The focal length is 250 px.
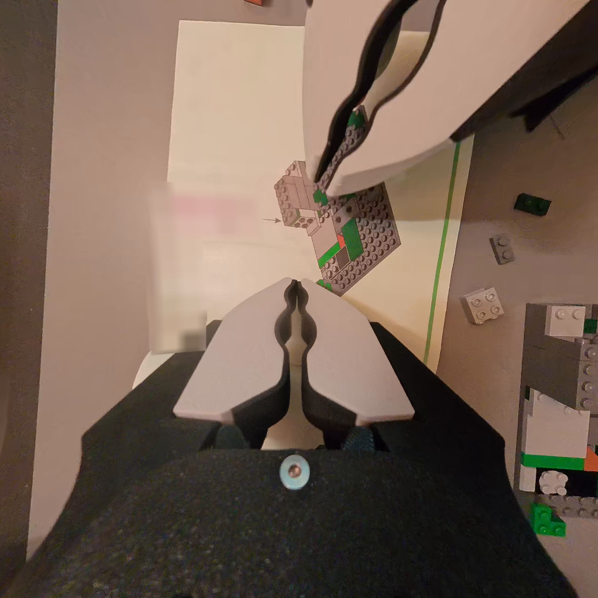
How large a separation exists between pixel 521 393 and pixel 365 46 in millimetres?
190

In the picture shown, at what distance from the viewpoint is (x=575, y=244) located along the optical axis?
143mm

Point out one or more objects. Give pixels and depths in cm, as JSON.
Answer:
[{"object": "build", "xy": [556, 388], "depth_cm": 12.8}, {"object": "flat grey plate", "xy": [501, 249], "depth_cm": 14.4}, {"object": "table", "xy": [505, 168], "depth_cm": 14.3}, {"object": "light grey square brick", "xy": [482, 304], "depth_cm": 14.3}, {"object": "booklet", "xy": [242, 129], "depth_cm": 15.2}]

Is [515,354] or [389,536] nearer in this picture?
[389,536]

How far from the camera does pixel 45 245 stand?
168mm

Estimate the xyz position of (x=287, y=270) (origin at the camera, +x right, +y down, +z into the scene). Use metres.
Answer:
(-0.007, -0.017, 0.156)

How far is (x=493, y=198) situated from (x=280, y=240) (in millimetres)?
126

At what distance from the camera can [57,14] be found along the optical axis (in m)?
0.16

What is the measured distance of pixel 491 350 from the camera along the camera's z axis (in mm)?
151

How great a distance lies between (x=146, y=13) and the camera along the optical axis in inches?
5.97

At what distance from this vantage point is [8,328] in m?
0.17

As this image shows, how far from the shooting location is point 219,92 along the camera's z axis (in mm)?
152

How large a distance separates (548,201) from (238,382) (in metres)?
0.19

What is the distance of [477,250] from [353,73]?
11.8 cm

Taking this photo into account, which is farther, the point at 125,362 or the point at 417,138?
the point at 125,362

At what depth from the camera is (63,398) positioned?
0.17 meters

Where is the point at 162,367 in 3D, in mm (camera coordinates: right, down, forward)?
(-41, 20, 75)
